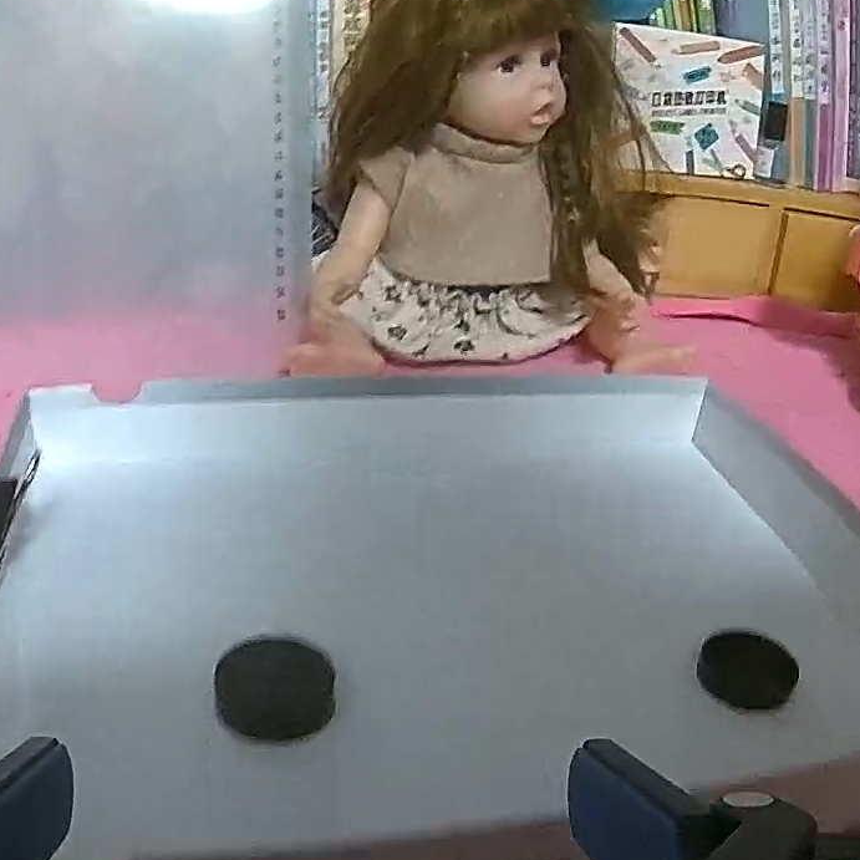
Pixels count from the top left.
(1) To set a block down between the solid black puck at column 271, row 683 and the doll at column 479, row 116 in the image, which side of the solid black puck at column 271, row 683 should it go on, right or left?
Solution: Right
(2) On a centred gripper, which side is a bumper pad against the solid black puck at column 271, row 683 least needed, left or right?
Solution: Right
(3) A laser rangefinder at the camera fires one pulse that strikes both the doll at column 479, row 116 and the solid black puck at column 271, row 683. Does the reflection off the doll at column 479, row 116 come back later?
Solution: Yes
